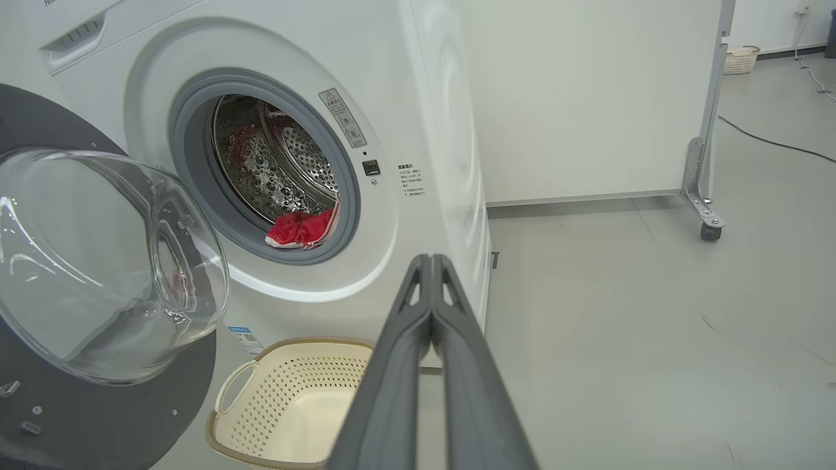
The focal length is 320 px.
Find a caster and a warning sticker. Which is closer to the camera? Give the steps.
Caster: pixel (709, 234), depth ≈ 75.2 cm
Warning sticker: pixel (329, 96), depth ≈ 38.5 cm
Depths: 38.5 < 75.2
Closer: warning sticker
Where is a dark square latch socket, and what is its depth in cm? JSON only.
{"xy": [369, 165], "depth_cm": 42.2}
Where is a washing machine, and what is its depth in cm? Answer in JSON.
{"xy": [175, 70], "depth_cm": 41.7}
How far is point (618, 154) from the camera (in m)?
0.86
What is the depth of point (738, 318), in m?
0.58
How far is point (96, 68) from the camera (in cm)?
42.2
